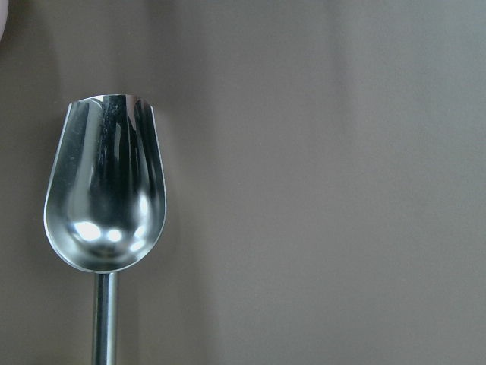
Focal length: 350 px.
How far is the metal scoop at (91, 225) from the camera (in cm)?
27.8
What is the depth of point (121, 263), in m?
0.283
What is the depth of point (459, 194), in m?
0.310
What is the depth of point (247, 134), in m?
0.311
